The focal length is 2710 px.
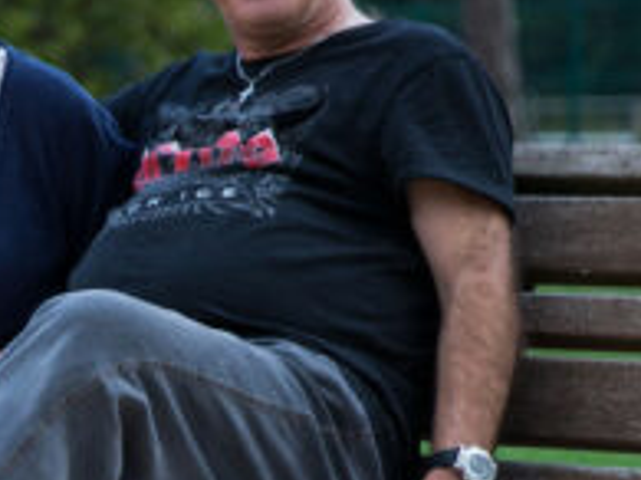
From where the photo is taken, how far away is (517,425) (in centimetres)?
361

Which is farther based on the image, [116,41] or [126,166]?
[116,41]

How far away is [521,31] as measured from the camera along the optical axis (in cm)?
3218

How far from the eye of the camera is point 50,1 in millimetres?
17327

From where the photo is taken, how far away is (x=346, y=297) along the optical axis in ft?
11.0

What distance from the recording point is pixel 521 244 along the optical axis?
3674 mm

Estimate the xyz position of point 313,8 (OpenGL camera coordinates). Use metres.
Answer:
(-0.01, 0.31, -3.59)

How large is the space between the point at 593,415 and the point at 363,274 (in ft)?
1.32

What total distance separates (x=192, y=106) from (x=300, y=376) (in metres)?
0.58

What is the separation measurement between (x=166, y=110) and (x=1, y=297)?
14.6 inches

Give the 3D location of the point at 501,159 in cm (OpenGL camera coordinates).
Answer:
(22, 10, -340)

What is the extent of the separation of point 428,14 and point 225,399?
2993 cm

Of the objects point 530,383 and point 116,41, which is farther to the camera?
point 116,41

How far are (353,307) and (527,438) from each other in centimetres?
39

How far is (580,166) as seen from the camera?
12.0ft

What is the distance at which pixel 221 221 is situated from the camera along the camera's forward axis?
3.41 meters

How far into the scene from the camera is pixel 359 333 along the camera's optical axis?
3.34 m

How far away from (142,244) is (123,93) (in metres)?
0.45

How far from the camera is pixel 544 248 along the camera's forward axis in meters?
3.65

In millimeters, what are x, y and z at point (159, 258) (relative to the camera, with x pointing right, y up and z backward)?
(-201, -23, -3385)
